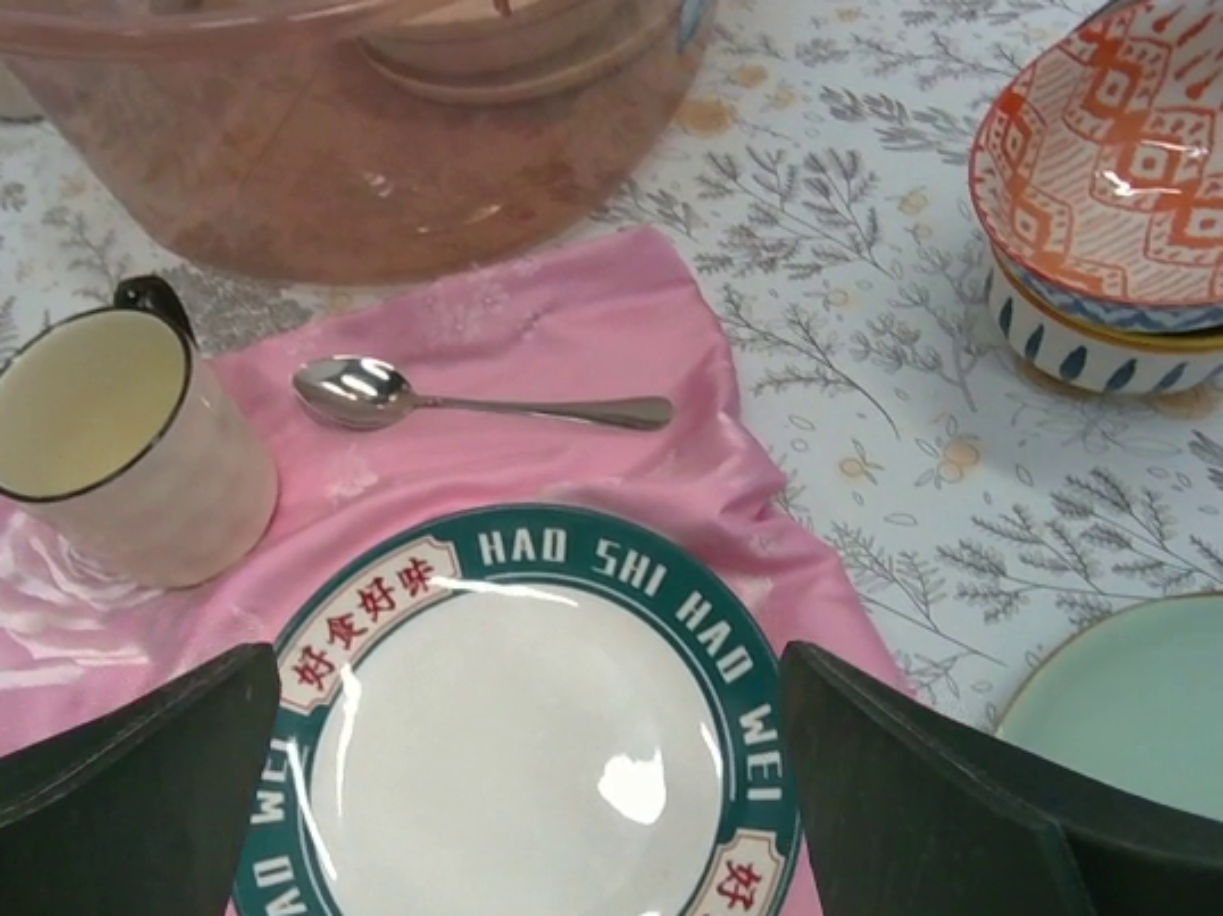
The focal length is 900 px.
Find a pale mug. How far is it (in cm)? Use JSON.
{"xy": [110, 432], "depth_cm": 34.5}
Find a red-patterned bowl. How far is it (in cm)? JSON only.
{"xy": [1115, 155], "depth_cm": 30.9}
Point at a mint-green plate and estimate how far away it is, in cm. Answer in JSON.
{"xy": [1146, 705], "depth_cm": 28.6}
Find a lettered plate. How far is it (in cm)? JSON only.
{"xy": [519, 864], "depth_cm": 30.0}
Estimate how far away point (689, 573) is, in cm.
32.3
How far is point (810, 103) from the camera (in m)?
0.458
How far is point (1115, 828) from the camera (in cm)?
7.4
